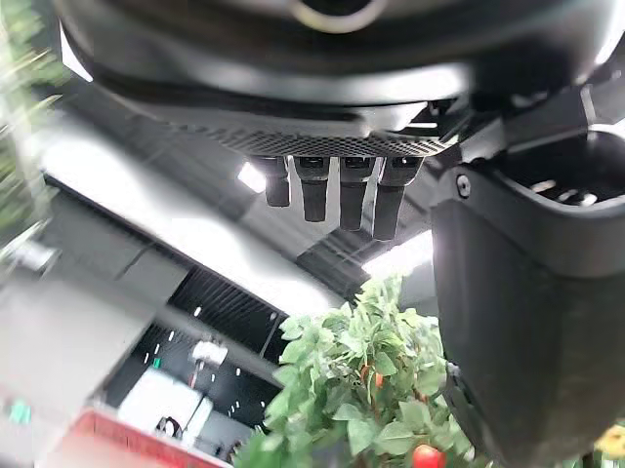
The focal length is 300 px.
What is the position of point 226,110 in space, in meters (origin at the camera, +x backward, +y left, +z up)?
(-0.061, 0.021, 0.027)

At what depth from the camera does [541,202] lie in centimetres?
5.7

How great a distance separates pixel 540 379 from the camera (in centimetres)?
7.0

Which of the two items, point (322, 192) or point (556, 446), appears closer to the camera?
point (556, 446)

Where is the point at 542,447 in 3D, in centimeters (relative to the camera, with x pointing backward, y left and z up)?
(-7.9, -5.7, -5.4)

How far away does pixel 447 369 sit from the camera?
0.102 m

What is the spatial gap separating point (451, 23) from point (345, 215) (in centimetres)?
16.2

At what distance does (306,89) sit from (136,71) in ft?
0.102

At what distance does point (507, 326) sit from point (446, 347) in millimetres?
32

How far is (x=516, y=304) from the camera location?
0.068 m

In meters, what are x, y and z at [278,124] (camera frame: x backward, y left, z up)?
(-0.064, 0.011, 0.026)

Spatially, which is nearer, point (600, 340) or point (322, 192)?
point (600, 340)

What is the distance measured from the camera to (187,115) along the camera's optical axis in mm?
62

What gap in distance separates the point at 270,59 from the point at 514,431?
0.359ft

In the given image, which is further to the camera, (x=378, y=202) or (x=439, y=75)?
(x=378, y=202)

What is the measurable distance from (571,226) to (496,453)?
80mm

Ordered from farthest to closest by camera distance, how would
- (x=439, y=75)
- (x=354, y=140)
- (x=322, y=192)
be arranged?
(x=322, y=192)
(x=354, y=140)
(x=439, y=75)

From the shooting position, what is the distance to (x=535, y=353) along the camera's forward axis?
0.223 feet

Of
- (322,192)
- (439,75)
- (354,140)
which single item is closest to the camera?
(439,75)

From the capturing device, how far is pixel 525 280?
63 mm

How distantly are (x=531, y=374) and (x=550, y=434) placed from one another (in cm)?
2.0

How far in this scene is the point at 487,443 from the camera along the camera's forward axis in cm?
9.5

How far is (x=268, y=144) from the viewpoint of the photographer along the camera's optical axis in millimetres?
85
